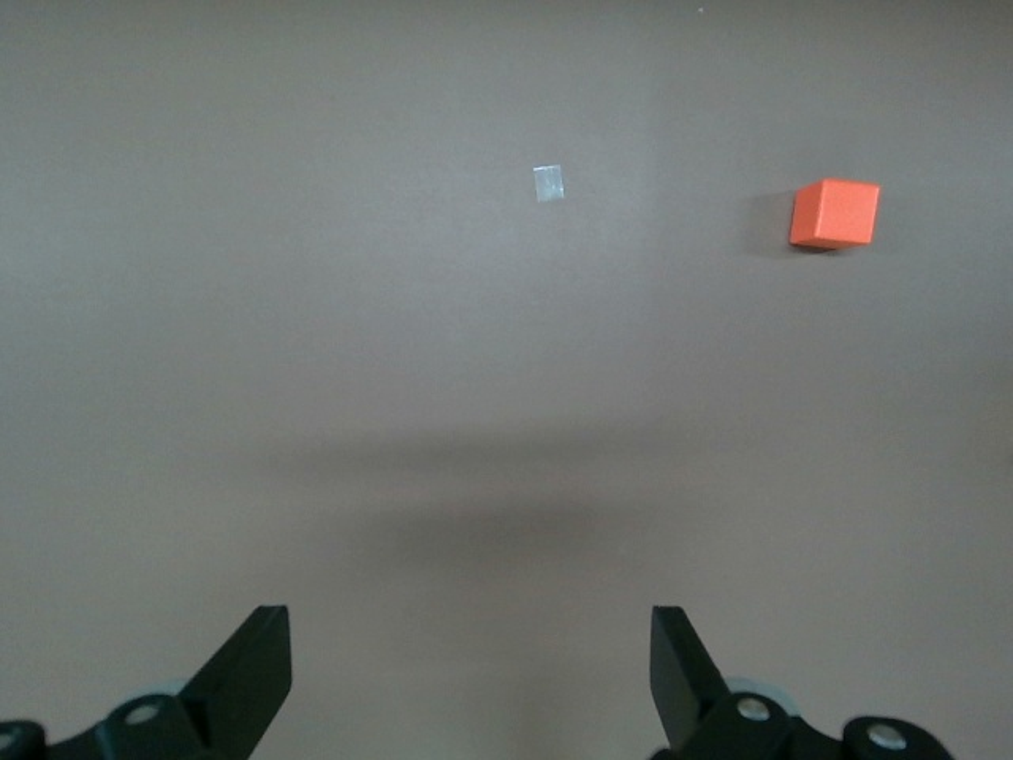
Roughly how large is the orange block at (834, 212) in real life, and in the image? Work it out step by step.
Physical size ≈ 5.6 cm
Edges: (830, 248), (839, 179)
Apparent size = √((839 − 830)² + (248 − 179)²) = 70 px
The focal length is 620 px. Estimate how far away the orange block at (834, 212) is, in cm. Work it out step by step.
Distance from the camera = focal length × physical size ÷ apparent size = 620 × 5.6 ÷ 70 = 49.6 cm
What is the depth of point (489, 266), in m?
0.555
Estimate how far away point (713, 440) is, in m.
0.582
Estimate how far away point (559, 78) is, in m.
0.534
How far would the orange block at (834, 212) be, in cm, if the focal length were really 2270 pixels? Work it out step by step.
Distance from the camera = focal length × physical size ÷ apparent size = 2270 × 5.6 ÷ 70 = 181.6 cm
